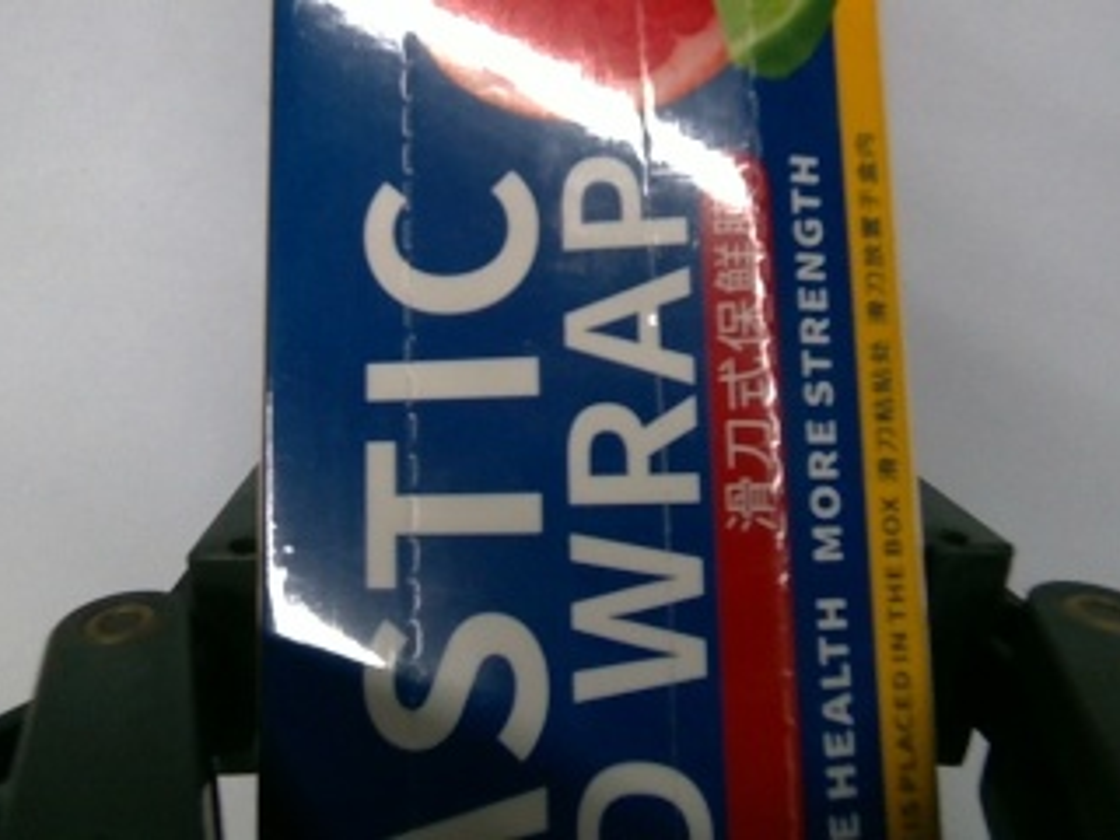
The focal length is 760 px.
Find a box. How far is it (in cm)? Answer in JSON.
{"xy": [596, 645], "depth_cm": 5.3}
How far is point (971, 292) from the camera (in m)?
0.12
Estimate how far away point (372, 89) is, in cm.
5.8
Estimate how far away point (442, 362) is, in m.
0.06
